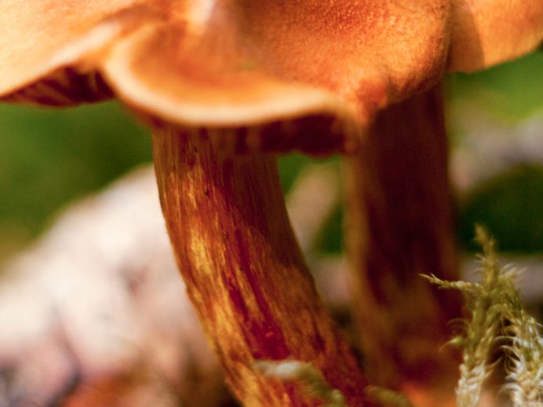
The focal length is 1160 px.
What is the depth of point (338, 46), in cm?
10.2
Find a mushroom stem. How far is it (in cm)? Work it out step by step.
Pixel: (403, 252)
Opposite edges: (400, 101), (409, 399)
Apparent size = sqrt((409 - 400)^2 + (399 - 101)^2) = 298 px
Real size: about 3.4 cm
Depth = focal length * real size / apparent size = 1160 * 3.4 / 298 = 13.2 cm
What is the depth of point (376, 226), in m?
0.134
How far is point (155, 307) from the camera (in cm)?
14.8
